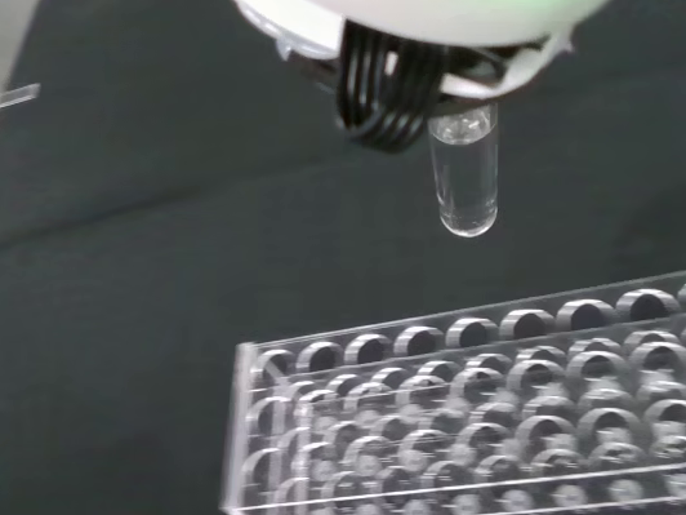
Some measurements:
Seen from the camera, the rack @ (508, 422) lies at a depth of 38 cm.
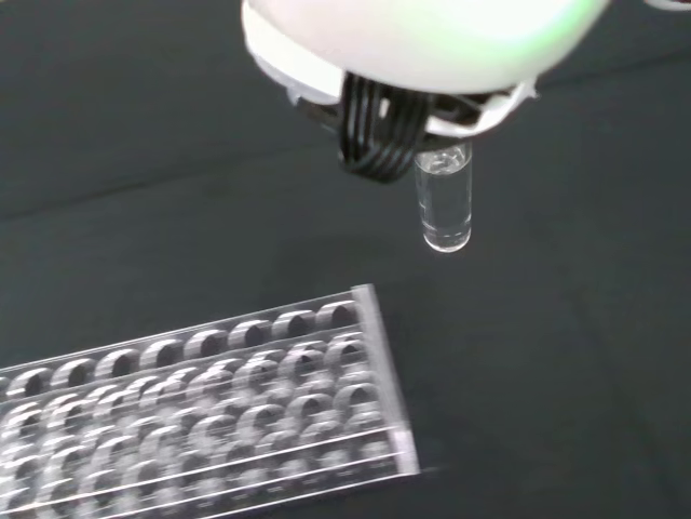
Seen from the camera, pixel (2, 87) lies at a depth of 61 cm.
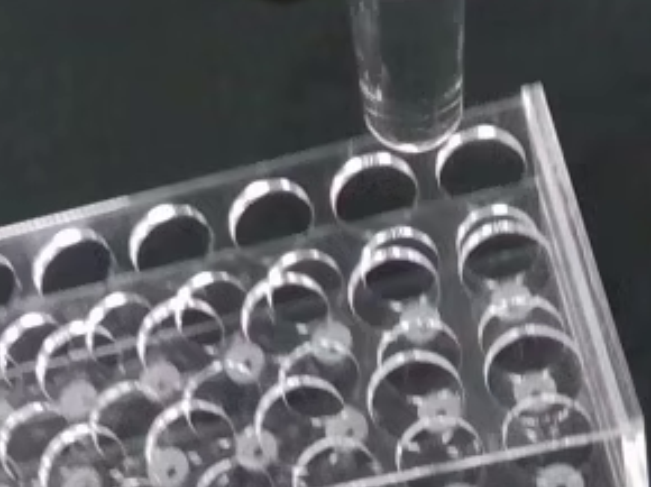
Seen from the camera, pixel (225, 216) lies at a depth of 39 cm.
